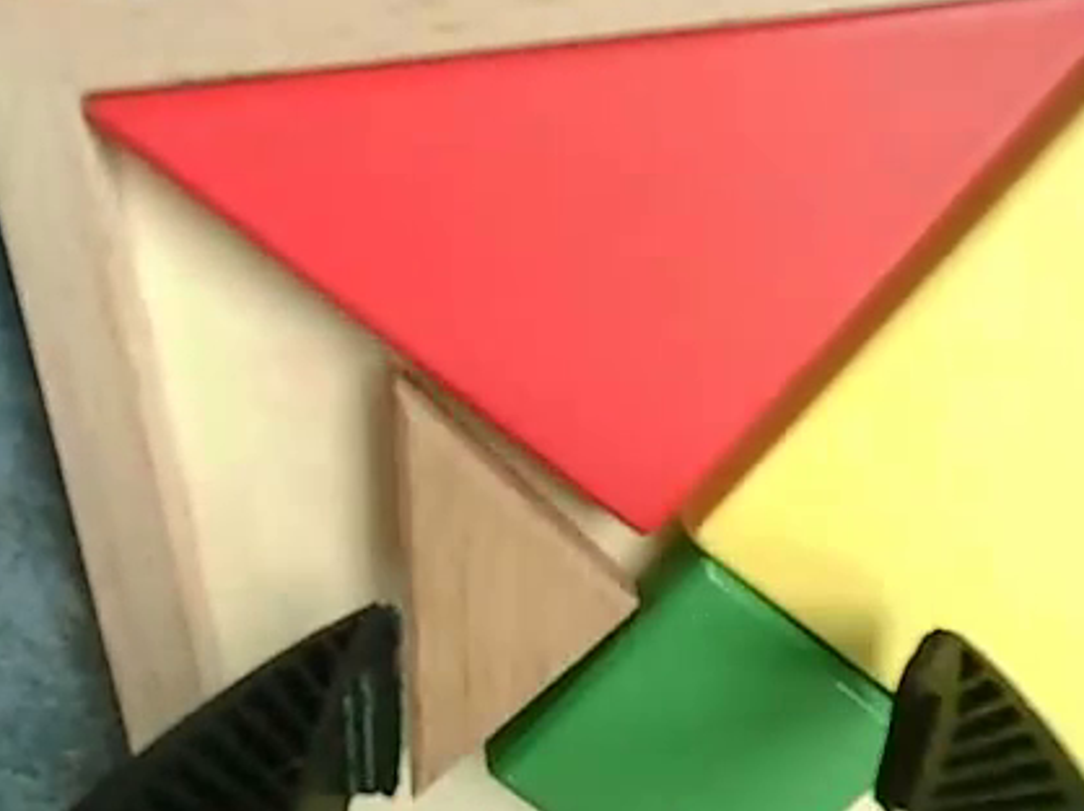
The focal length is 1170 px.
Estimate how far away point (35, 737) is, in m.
0.138
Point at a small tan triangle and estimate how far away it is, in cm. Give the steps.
Location: (514, 597)
Edges: (410, 584), (620, 574)
Size in the image = sqrt((620 - 410)^2 + (584 - 574)^2) = 210 px
Physical size ≈ 2.2 cm
Depth = focal length * physical size / size in the image = 1170 * 2.2 / 210 = 12.3 cm
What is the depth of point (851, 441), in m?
0.118
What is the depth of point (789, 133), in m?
0.108
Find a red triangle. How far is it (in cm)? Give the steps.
Location: (628, 242)
Edges: (613, 42), (664, 517)
Size in the image = sqrt((664 - 613)^2 + (517 - 42)^2) = 478 px
Physical size ≈ 4.7 cm
Depth = focal length * physical size / size in the image = 1170 * 4.7 / 478 = 11.5 cm
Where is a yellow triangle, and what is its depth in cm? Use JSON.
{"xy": [963, 485], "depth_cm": 12.0}
